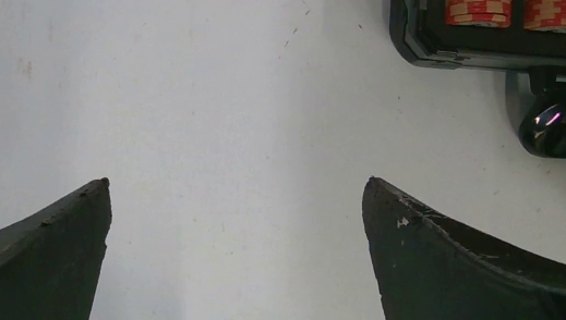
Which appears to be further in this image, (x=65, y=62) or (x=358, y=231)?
(x=358, y=231)

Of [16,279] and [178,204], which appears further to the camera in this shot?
[178,204]

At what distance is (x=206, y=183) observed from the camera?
1.033 ft

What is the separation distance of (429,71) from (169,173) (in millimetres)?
197

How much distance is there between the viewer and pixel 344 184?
13.16 inches

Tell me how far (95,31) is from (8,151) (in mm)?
97

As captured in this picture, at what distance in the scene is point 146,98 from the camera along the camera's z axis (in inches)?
11.93

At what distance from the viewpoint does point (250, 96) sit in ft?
1.04

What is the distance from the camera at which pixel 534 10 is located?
0.957 feet

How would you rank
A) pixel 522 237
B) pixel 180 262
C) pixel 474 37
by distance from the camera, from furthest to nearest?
pixel 522 237
pixel 180 262
pixel 474 37

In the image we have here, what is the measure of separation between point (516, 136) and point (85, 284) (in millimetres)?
329

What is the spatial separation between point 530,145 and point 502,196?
0.04 m

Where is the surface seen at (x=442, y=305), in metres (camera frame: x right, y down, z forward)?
(0.030, 0.028, 0.095)

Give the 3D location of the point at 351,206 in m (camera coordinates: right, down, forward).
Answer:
(0.047, 0.032, 0.336)

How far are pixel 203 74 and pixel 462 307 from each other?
25.2 cm

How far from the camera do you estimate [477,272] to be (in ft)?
0.27

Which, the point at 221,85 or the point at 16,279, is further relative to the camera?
the point at 221,85

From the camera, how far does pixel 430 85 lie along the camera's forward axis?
0.34 m

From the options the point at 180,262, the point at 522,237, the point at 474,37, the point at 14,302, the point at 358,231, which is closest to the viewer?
the point at 14,302

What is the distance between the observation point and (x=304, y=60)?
323 millimetres

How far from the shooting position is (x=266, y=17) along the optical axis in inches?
12.43

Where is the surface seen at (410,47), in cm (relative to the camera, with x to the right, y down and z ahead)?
(8.1, -7.3, 30.5)
